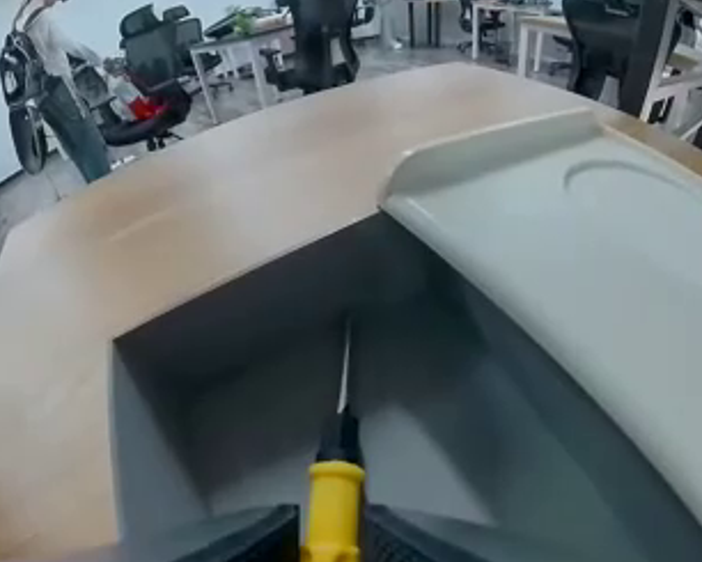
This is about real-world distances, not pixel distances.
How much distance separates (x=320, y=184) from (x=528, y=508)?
27.6cm

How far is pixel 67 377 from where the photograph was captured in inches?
6.88

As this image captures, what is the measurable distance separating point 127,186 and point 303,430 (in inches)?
15.19

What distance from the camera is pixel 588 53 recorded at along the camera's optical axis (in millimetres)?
1418

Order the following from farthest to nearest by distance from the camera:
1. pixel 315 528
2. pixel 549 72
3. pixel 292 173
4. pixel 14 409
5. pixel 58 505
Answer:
pixel 549 72
pixel 292 173
pixel 14 409
pixel 58 505
pixel 315 528

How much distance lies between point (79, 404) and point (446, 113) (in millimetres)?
465

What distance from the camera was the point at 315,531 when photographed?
0.313 feet

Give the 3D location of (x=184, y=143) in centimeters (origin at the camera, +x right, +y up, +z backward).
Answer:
(-22.7, 19.8, -44.5)

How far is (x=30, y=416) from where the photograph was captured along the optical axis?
15.5 cm

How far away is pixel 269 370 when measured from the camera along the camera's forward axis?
0.530ft

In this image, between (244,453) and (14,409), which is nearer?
(244,453)

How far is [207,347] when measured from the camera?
5.65 inches

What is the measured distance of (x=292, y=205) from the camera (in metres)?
0.28

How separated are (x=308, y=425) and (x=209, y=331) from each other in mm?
59

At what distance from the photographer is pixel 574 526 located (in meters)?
0.10

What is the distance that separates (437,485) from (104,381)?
0.19 metres

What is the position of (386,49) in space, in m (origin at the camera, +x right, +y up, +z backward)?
(0.548, 3.383, -4.688)

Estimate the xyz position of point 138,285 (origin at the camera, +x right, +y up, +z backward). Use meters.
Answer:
(-0.157, 0.000, -0.231)

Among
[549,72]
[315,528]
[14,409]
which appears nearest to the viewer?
[315,528]

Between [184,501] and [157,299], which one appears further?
[157,299]

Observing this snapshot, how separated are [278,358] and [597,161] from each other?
0.19m

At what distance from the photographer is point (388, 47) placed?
4755 millimetres

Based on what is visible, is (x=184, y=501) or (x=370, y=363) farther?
(x=370, y=363)
